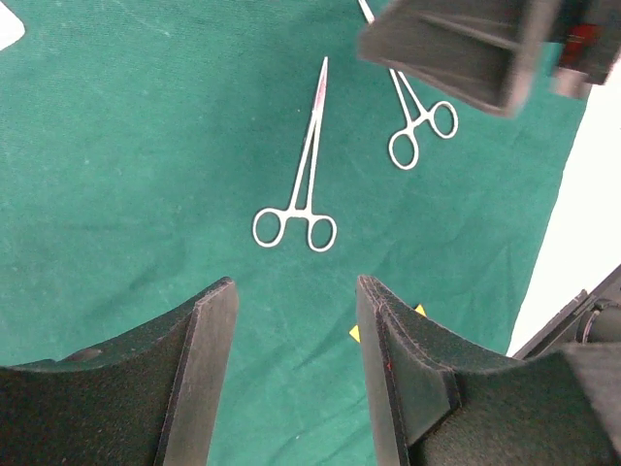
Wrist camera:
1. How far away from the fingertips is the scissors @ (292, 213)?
approx 0.113 m
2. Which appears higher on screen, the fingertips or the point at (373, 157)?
the point at (373, 157)
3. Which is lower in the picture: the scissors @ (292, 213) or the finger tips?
the finger tips
